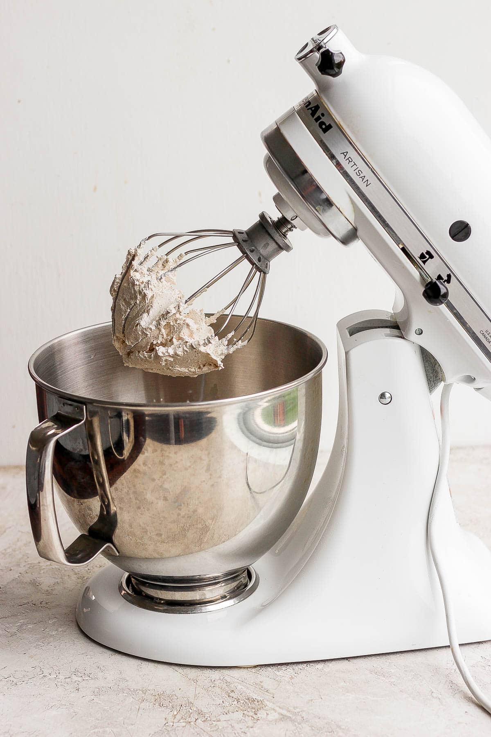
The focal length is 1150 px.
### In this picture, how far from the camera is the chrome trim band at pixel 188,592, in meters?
The distance from the camera to the chrome trim band at pixel 188,592 is 0.942 m.

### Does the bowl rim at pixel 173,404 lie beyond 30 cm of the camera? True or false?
true

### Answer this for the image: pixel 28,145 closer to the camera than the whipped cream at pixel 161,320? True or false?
false

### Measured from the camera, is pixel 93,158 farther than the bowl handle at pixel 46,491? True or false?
true

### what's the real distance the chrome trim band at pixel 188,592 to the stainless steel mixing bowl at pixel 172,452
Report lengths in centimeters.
Measured in 3D, the distance from the chrome trim band at pixel 188,592 to the stainless steel mixing bowl at pixel 172,452 is 15.0 cm.

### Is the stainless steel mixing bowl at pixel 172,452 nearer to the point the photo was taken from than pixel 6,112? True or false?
true

